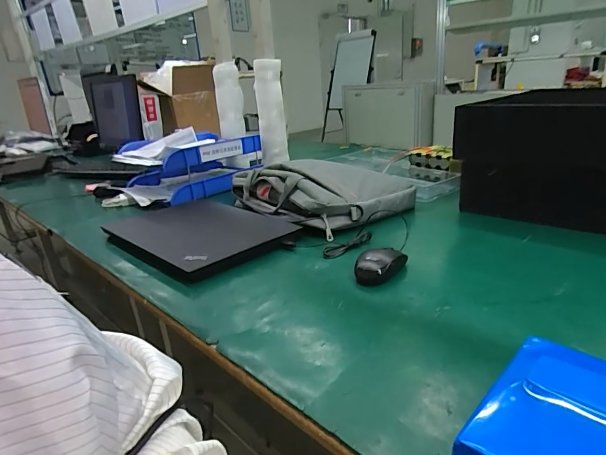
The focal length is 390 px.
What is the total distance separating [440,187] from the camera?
105.0 cm

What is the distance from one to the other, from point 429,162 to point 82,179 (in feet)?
3.919

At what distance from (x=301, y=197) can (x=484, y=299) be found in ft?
1.407

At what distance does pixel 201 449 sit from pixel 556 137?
0.761 metres

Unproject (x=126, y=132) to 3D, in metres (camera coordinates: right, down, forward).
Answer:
(-0.663, -0.356, 1.549)

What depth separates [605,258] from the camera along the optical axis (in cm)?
63.0

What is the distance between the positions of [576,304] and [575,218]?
0.324m

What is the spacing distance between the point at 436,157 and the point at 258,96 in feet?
1.915

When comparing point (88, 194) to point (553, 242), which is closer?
point (553, 242)

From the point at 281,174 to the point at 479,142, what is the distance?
440 mm

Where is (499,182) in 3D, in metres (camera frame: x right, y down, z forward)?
(0.419, -0.095, 0.817)

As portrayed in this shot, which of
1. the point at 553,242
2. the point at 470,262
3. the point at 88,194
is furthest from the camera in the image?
the point at 88,194

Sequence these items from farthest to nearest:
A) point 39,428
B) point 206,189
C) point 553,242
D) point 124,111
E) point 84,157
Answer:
point 84,157 → point 124,111 → point 206,189 → point 553,242 → point 39,428

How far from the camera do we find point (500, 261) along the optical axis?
623mm

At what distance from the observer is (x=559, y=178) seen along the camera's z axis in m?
0.733

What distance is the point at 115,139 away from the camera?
1.538 metres

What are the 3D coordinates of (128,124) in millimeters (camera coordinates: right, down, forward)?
(-649, -386, 1536)

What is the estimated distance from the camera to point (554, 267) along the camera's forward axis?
1.952 feet

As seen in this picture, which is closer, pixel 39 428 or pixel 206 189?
pixel 39 428

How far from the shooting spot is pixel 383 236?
2.544 feet

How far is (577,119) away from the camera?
0.668 metres

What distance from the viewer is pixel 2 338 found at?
0.162m

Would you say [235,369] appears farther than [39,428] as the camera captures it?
Yes
